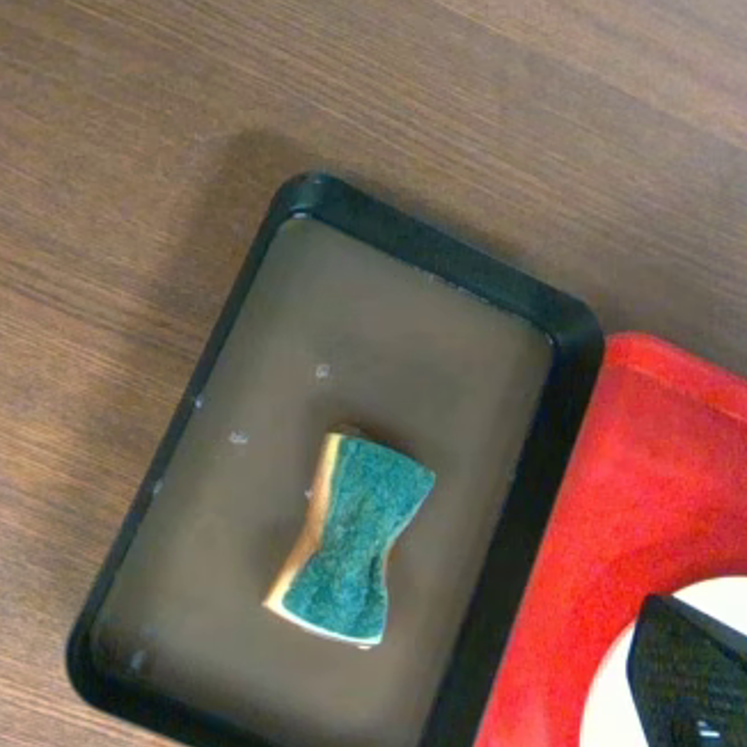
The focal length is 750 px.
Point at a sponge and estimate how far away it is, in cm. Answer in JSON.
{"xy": [372, 482], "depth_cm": 36.4}
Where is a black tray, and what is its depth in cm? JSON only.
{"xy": [317, 195], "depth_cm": 39.2}
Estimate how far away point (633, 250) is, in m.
0.45
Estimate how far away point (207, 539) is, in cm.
36.7
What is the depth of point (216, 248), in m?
0.40
